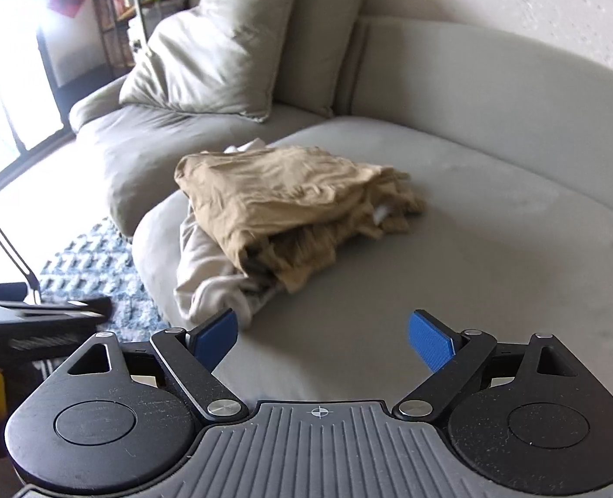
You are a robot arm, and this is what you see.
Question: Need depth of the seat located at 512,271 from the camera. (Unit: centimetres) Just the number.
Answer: 32.0

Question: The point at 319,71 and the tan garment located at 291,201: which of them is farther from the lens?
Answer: point at 319,71

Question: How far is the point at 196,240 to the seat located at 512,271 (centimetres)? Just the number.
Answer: 35.6

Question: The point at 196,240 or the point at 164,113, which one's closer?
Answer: point at 196,240

